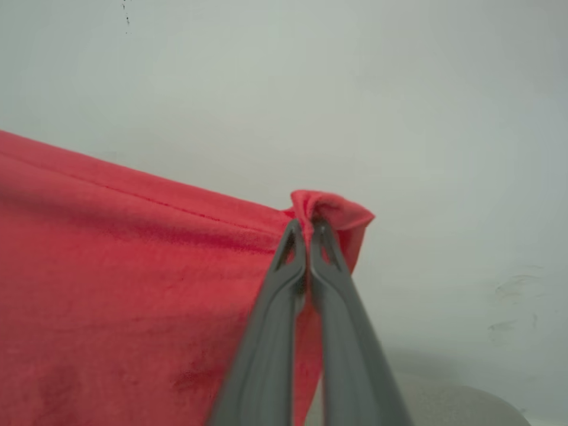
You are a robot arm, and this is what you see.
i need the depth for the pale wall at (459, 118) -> about 37.8 cm
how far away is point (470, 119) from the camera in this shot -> about 37.6 cm
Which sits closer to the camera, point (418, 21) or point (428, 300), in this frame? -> point (418, 21)
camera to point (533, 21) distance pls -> about 31.3 cm
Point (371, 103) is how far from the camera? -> about 39.6 cm
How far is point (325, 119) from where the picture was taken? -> about 42.0 cm
